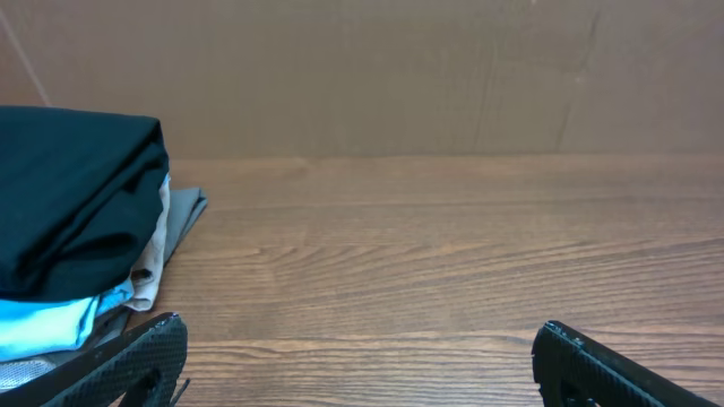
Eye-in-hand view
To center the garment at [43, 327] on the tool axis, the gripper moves 8.5 inches left and 4.4 inches down.
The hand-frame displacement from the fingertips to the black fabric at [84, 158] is 9.4 inches left, 1.2 inches down and 8.9 inches forward.
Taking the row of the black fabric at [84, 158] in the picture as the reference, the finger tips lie below it.
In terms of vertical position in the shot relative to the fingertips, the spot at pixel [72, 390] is further down.
